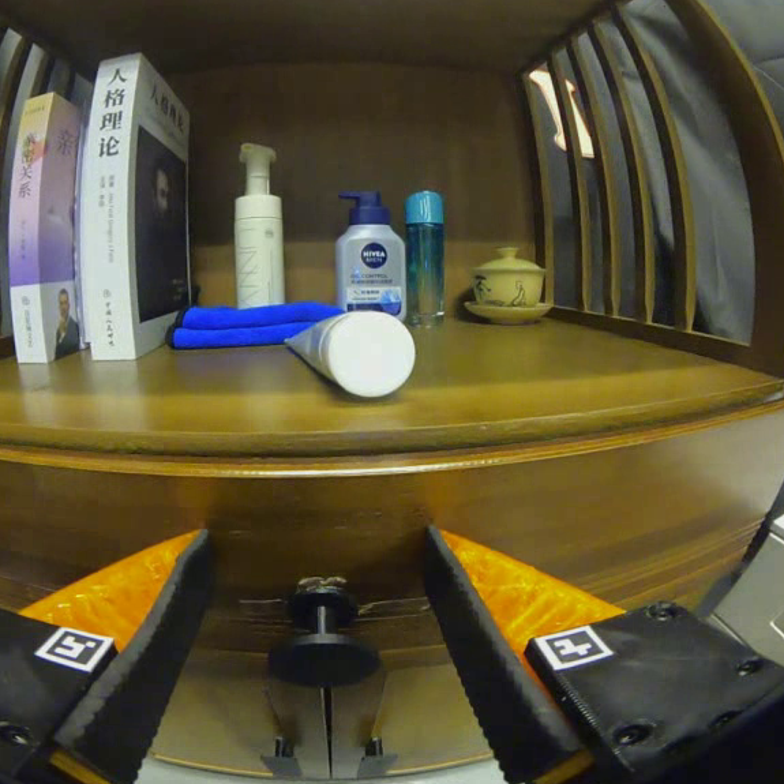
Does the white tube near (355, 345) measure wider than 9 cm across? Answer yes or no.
no
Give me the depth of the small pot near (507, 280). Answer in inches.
around 15.7 in
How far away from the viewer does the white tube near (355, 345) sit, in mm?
around 193 mm
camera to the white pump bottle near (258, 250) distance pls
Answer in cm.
around 38.9 cm
